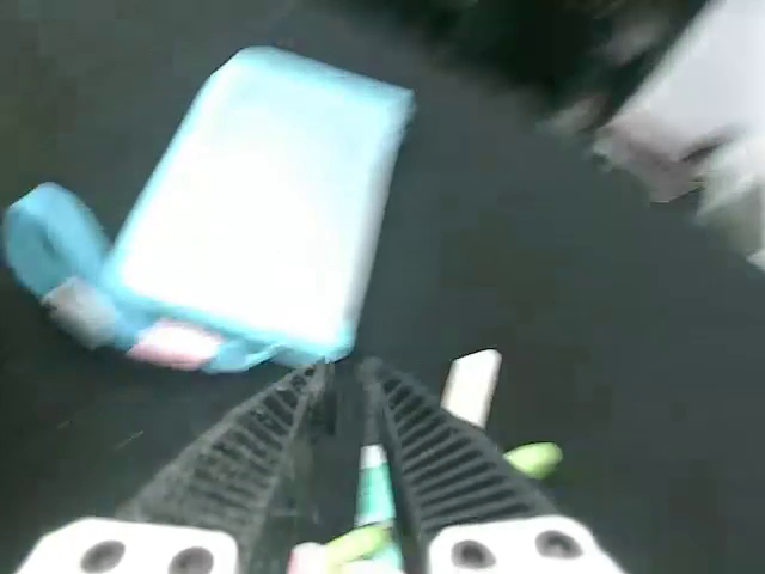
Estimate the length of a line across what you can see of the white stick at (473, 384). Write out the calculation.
Actual size: about 2.8 cm
Opposite edges: (447, 378), (494, 390)
Size in pixels = sqrt((494 - 447)^2 + (390 - 378)^2) = 49 px
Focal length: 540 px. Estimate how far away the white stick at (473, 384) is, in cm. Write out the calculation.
Distance = focal length * actual size / size in pixels = 540 * 2.8 / 49 = 30.9 cm
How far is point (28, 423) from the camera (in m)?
0.242
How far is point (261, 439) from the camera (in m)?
0.097
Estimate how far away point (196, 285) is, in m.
0.287
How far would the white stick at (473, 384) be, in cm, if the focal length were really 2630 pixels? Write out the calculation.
Distance = focal length * actual size / size in pixels = 2630 * 2.8 / 49 = 150.3 cm
